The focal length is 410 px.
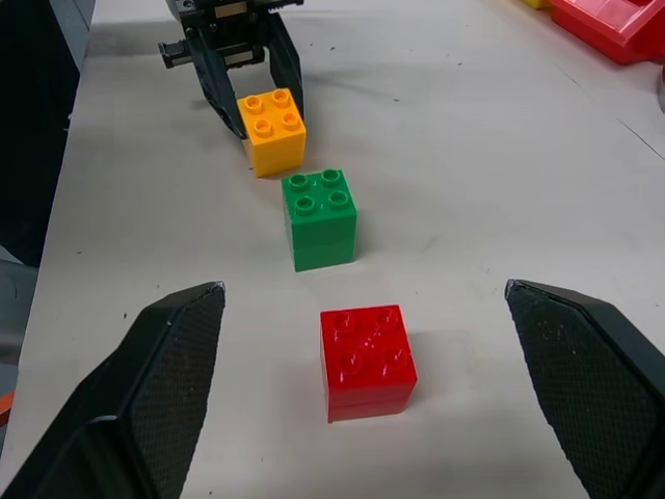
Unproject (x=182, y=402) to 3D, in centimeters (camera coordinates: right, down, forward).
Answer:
(-2.6, 2.8, 7.4)

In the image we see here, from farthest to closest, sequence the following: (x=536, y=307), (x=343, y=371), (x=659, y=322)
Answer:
(x=659, y=322), (x=343, y=371), (x=536, y=307)

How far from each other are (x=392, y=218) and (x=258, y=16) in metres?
0.15

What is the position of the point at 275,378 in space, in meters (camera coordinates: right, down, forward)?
(-0.021, 0.053, 0.167)

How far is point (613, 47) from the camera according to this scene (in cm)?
33.6

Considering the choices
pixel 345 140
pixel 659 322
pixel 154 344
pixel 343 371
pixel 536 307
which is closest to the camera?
pixel 154 344

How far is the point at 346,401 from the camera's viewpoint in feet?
0.47

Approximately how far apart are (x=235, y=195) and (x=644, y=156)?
26.7 cm

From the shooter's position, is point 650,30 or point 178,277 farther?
point 650,30

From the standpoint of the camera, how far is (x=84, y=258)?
0.20 metres

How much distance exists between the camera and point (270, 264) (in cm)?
20.4

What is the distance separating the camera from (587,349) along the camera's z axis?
7.2 cm

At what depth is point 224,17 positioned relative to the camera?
0.770 feet

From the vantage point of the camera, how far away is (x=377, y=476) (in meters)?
0.15

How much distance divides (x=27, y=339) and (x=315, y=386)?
0.13m

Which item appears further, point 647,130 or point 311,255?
point 647,130

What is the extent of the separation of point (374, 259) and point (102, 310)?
0.430ft

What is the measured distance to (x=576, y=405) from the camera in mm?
75

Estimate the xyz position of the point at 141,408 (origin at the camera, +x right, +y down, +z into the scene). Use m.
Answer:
(-0.027, 0.023, 0.060)

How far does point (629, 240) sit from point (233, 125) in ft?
0.74

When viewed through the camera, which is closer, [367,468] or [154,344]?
[154,344]

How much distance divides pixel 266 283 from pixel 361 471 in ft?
0.30

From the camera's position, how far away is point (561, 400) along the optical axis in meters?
0.08
